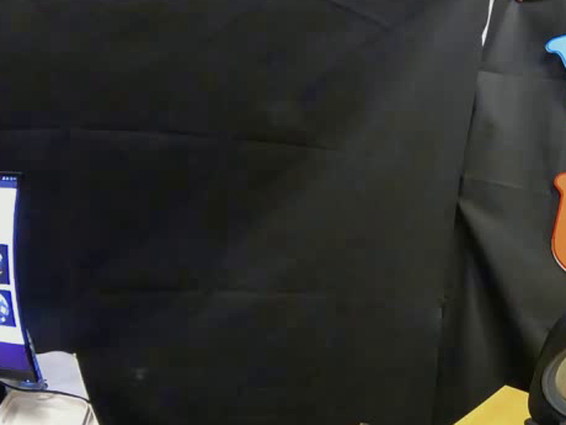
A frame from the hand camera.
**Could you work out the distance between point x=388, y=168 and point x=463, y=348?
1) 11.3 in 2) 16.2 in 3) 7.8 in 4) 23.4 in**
4

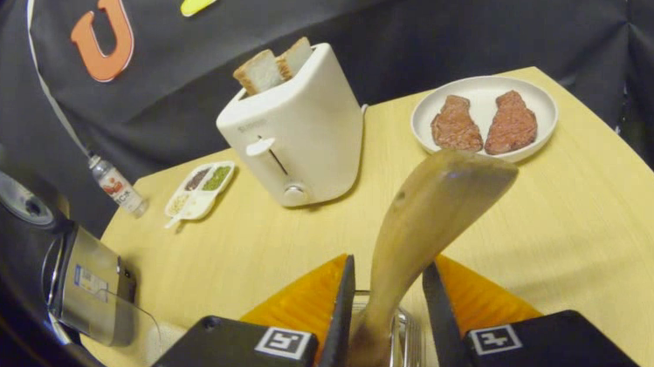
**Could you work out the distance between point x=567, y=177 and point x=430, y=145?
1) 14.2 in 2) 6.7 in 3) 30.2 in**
2

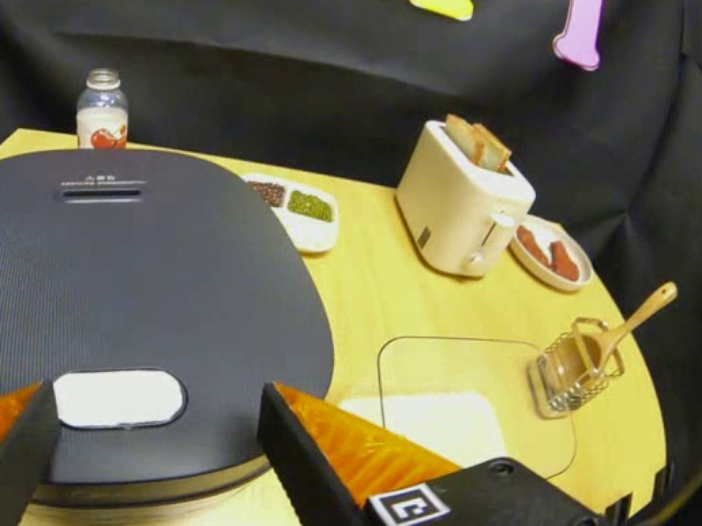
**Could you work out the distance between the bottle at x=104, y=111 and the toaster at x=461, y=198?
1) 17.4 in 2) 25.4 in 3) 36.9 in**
1

